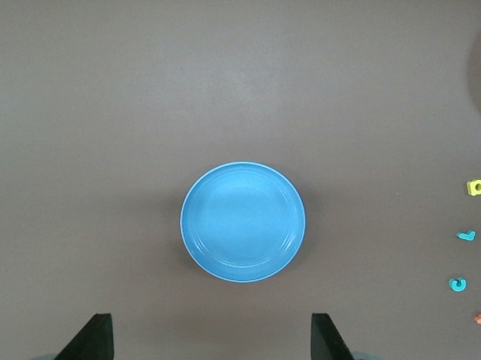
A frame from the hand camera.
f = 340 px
left or right to line up w/ the blue plate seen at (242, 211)?
1. left 2. right
-> 2
Tell me whether the jaws would still fall short of the blue plate once pushed 20 centimetres along their axis.
1. Yes 2. No
-> 1
